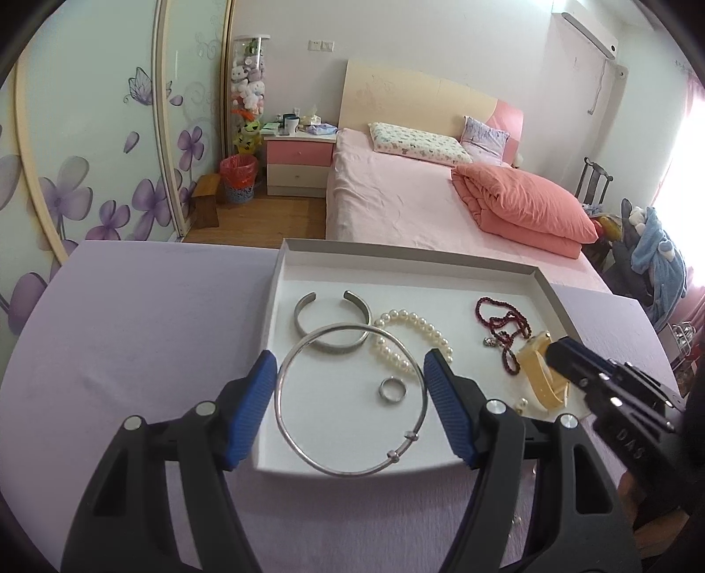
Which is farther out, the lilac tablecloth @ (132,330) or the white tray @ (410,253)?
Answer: The white tray.
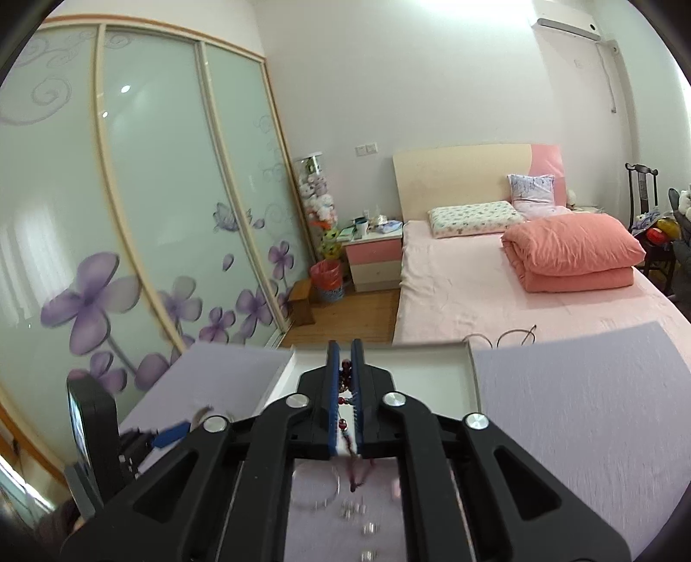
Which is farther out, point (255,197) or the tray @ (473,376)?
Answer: Point (255,197).
